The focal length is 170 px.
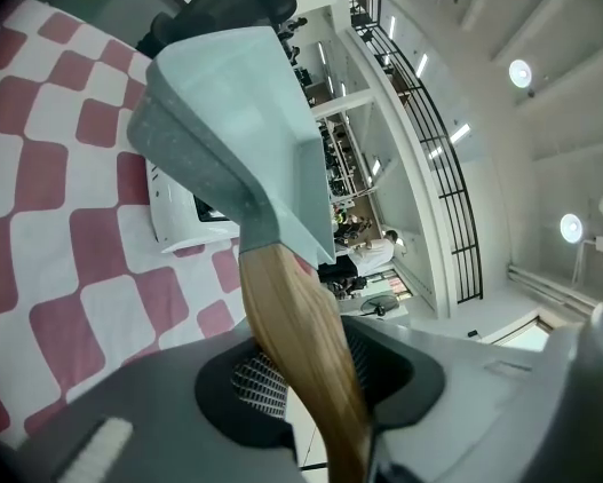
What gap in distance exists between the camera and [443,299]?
2.995m

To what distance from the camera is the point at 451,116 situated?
369.0 cm

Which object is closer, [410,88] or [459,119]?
[410,88]

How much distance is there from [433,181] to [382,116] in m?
1.755

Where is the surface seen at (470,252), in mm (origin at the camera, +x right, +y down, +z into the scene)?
(3836, 281, 2870)

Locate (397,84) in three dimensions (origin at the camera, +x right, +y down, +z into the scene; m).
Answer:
(2.202, -3.795, 2.832)

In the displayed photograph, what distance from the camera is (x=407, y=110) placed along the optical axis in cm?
303.5

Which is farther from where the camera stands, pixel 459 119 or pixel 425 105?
pixel 459 119

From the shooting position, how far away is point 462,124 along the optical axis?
134.37 inches

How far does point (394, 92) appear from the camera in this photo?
2617 mm

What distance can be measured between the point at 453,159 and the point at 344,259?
3.380m

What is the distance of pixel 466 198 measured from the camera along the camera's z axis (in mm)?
2737

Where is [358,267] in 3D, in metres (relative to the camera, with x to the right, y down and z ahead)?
(0.835, 0.384, 2.429)

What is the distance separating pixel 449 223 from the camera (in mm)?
2988

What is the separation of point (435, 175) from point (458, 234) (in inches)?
55.95

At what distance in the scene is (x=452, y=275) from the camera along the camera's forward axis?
284.5 cm

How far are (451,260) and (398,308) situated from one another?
5.590ft

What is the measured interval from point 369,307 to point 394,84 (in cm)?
530.5

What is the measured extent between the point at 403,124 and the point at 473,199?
235.3 centimetres

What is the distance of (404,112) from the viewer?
2.654 m

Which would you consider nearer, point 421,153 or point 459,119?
point 421,153
